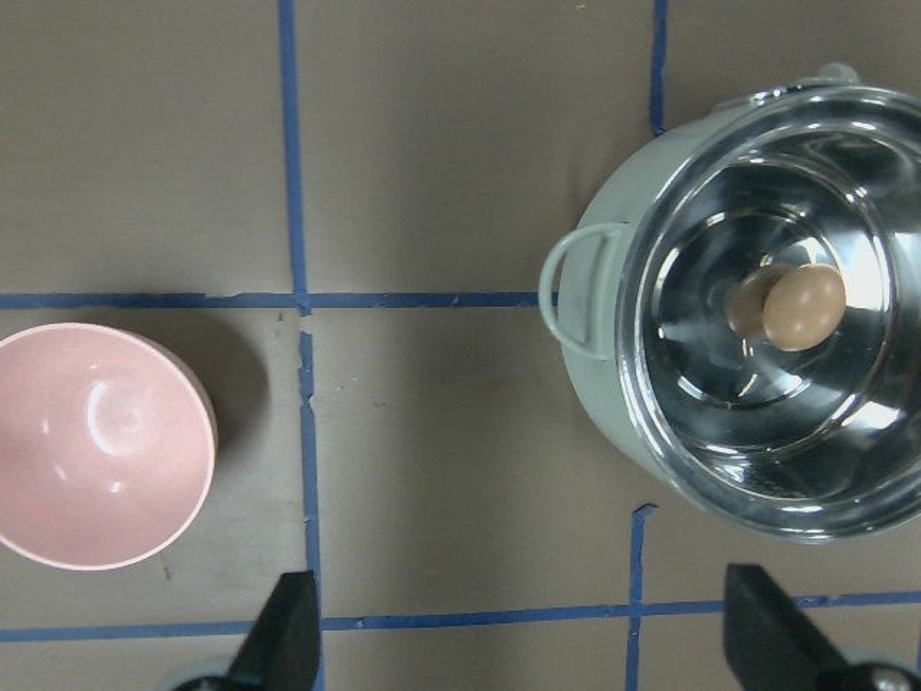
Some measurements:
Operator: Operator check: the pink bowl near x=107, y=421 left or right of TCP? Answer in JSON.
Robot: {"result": "left"}
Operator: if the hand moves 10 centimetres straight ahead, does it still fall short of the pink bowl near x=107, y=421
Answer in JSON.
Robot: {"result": true}
